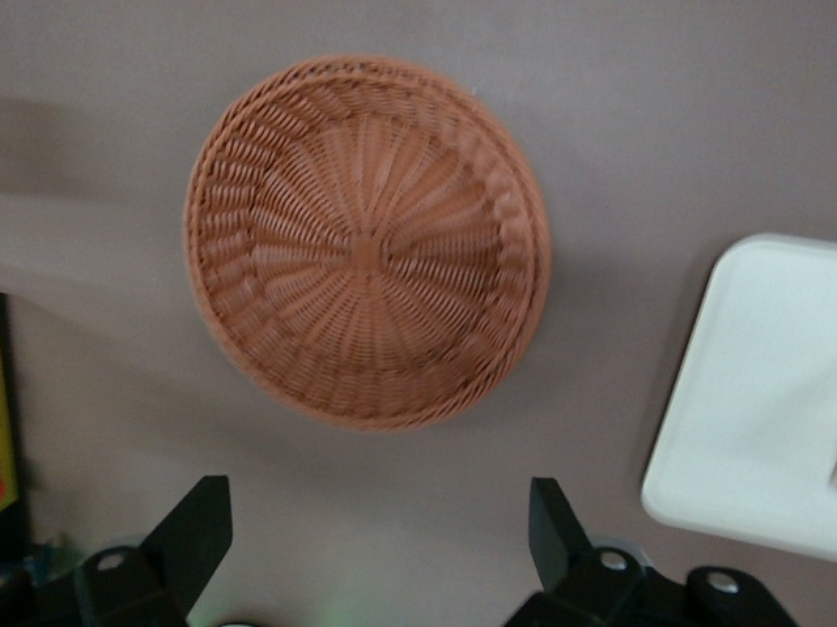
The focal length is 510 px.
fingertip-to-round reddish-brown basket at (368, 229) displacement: 1.2 inches left / 3.3 inches up / 10.9 inches forward
